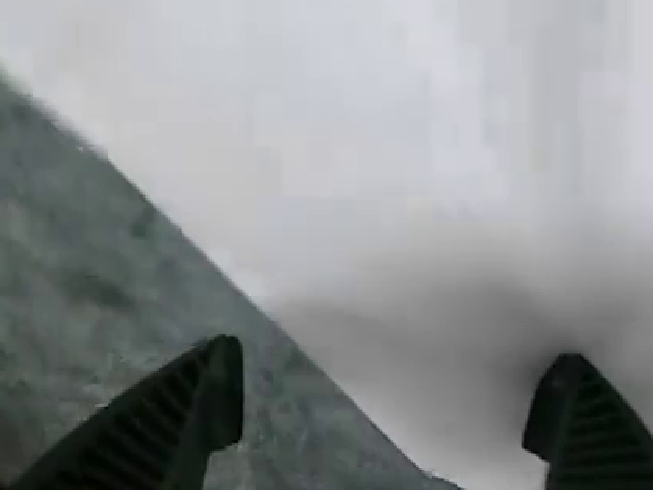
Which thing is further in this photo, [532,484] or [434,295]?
[532,484]

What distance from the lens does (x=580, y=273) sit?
121 millimetres

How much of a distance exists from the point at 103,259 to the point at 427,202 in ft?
0.237

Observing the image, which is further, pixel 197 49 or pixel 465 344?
pixel 465 344

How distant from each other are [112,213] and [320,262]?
4.4 centimetres

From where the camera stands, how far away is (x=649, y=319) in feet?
0.402

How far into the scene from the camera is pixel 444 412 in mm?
152

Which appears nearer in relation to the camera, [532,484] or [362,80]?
[362,80]

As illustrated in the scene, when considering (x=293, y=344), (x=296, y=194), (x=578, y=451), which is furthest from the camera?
(x=293, y=344)

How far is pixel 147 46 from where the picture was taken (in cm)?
11.6

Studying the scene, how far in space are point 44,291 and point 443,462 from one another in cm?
10.0

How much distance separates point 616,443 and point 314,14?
7.5cm

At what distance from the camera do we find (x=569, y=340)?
13.0 centimetres

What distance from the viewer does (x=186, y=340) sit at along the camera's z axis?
0.159 m

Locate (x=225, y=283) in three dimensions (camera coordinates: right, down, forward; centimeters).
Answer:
(-2.1, 0.8, 14.5)

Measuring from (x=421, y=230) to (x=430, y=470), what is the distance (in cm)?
7.0

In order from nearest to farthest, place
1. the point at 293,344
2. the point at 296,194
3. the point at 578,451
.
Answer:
the point at 578,451 → the point at 296,194 → the point at 293,344

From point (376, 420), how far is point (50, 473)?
0.280ft

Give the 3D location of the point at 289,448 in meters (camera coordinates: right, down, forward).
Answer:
(-0.009, 0.051, 0.175)

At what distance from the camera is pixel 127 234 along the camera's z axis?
0.144 metres

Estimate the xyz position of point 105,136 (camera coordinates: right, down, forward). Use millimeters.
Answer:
(-41, -20, 129)

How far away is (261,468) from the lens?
0.184 meters

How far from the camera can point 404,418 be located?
0.157 meters
